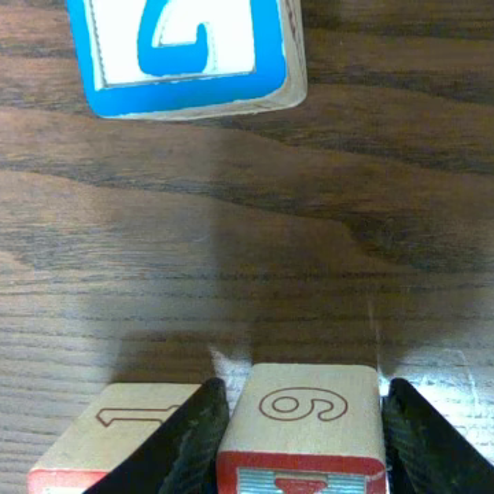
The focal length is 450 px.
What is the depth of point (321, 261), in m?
0.098
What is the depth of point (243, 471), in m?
0.077
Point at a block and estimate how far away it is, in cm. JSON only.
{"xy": [302, 443], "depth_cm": 7.7}
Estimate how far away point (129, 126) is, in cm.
9.5
